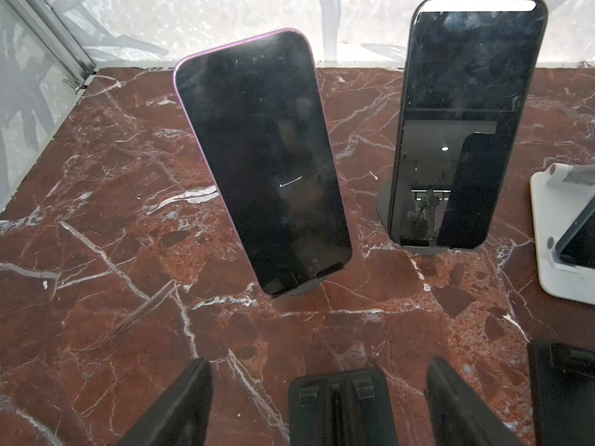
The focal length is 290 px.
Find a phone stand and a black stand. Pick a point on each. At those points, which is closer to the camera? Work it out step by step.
Phone stand: pixel (563, 186), depth ≈ 25.6 cm
Black stand: pixel (343, 435), depth ≈ 14.9 cm
Comparison: 14.9 < 25.6
Closer: black stand
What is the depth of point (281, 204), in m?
0.18
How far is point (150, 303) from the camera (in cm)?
25.2
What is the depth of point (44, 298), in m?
0.26
